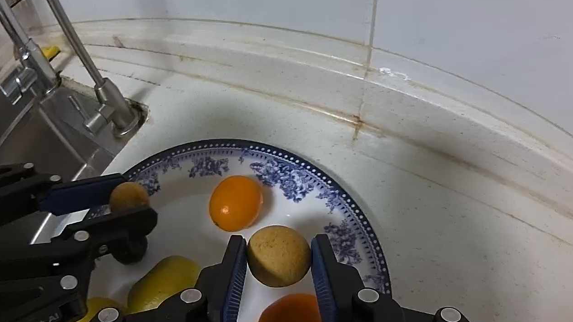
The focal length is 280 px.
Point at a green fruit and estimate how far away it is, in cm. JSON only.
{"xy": [98, 303], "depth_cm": 11.8}
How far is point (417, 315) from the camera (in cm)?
6.8
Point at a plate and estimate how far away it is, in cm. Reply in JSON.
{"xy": [303, 198], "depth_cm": 17.4}
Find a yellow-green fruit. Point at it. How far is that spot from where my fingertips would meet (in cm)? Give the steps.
Where the fingertips would meet: at (280, 245), depth ≈ 12.9 cm
Yellow-green fruit: at (278, 253), depth ≈ 10.4 cm
Forward = object depth − fingertip depth = 10.4 − 12.9 = -2.5 cm
Right of the fingertips ≈ -0.1 cm
Down from the fingertips ≈ -0.4 cm
Straight-line distance = √(forward² + right² + down²) = √((-2.5)² + (-0.1)² + (-0.4)²) = 2.5 cm
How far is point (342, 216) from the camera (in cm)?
16.2
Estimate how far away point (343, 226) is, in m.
0.159
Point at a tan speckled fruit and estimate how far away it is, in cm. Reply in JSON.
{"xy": [128, 194], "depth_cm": 14.2}
